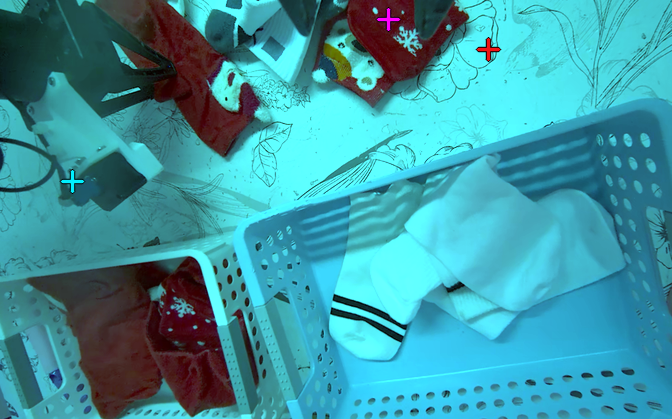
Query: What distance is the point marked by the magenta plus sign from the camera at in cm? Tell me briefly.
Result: The point marked by the magenta plus sign sits about 23.1 cm away.
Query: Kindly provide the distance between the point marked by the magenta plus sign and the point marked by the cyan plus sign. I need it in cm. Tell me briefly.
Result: approx 26.3 cm
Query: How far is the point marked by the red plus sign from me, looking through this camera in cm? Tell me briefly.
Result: The point marked by the red plus sign sits about 23.4 cm away.
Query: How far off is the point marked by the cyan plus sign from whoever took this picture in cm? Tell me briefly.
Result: The camera is 24.2 cm from the point marked by the cyan plus sign.
